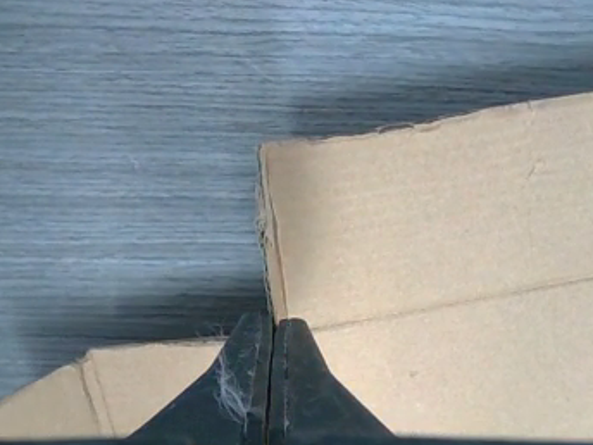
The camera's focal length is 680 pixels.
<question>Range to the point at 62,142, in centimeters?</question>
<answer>roughly 21.2 centimeters</answer>
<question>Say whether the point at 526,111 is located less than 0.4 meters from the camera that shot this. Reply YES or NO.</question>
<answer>YES</answer>
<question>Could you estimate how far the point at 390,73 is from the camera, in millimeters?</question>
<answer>roughly 213 millimeters</answer>
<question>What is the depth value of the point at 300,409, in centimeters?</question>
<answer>roughly 9.0 centimeters</answer>
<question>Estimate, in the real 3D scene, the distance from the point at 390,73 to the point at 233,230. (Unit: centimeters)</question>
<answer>roughly 7.1 centimeters</answer>
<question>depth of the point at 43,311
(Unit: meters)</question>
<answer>roughly 0.228 meters</answer>
